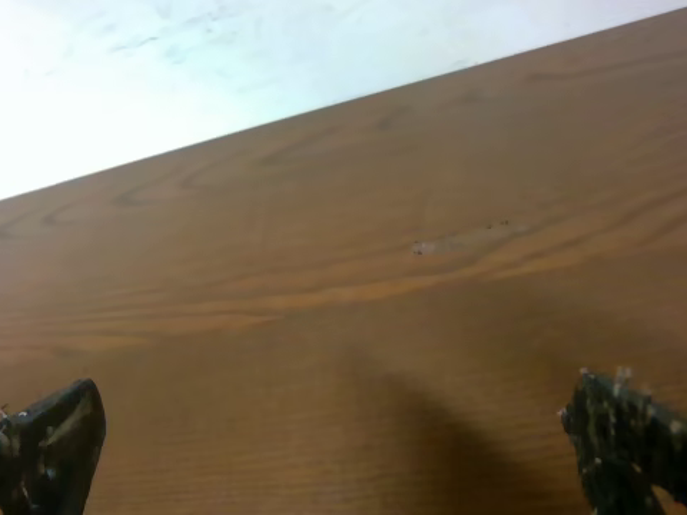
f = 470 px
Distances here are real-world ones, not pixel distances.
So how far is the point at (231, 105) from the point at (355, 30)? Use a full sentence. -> Measured in 3D, the distance from the point at (231, 105) to the point at (355, 30) is 18.0 cm.
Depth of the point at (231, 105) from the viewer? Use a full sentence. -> The point at (231, 105) sits 58.9 cm from the camera.
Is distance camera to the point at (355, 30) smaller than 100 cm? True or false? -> True.
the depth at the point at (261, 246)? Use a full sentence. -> The point at (261, 246) sits 40.8 cm from the camera.
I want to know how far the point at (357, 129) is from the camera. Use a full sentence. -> Relative to the camera, the point at (357, 129) sits at a depth of 52.0 cm.
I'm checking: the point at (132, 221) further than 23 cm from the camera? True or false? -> True.
